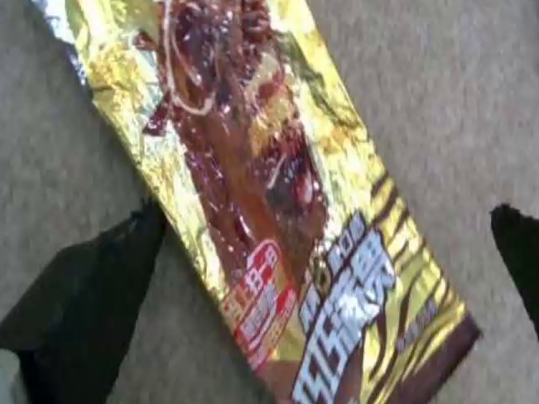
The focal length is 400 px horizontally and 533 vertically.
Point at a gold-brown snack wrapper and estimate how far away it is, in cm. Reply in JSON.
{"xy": [182, 18], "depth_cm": 12.2}
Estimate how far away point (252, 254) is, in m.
0.125
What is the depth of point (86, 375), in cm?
8.2
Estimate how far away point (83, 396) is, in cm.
8.1
